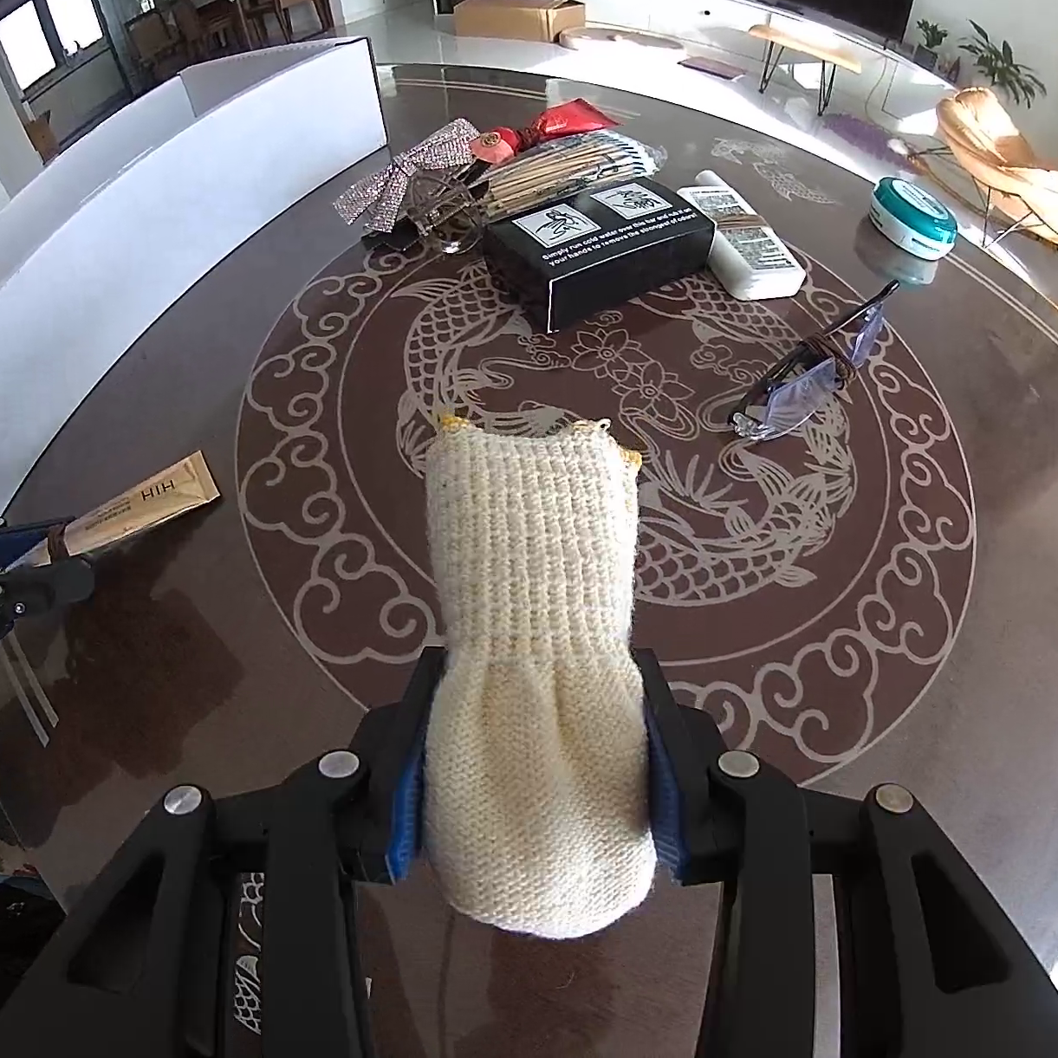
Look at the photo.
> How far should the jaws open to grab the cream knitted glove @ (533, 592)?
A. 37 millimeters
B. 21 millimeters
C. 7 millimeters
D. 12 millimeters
A.
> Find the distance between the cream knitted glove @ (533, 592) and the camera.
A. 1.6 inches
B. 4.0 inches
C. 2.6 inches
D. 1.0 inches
B.
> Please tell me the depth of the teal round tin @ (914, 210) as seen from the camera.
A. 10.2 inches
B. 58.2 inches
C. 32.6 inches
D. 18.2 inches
A.
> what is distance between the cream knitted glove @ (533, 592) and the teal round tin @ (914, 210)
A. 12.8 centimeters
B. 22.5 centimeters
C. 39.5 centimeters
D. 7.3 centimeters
C.
